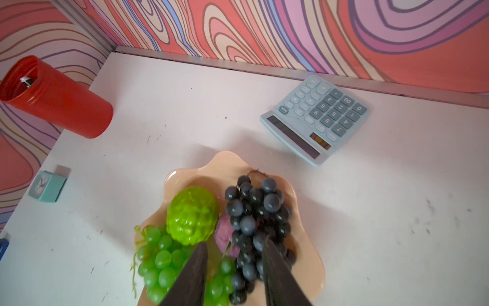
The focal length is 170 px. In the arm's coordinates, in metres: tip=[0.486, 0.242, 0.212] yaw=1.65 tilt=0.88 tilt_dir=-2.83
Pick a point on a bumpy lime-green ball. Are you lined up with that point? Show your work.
Bumpy lime-green ball: at (192, 215)
Going straight down, the gripper lands at: (258, 237)
Offset right in the image ≈ -0.087 m
Offset up in the image ≈ 0.024 m
Image right, in the arm's axes = (cos(yaw), sin(yaw)) = (cos(1.65), sin(1.65)) = (-0.079, 0.997)
Image up, in the arm's axes = (-sin(yaw), cos(yaw)) = (-0.997, -0.079)
Move = offset right × image right + offset up × image up = -0.087 × (-0.079, 0.997) + 0.024 × (-0.997, -0.079) = (-0.017, -0.089) m
New position = tip + move = (0.486, 0.242) + (-0.017, -0.089) = (0.469, 0.153) m
Distance to move = √((-0.017)² + (-0.089)²) = 0.091 m
Lined up (within 0.02 m)? 0.091 ≥ 0.02, so no
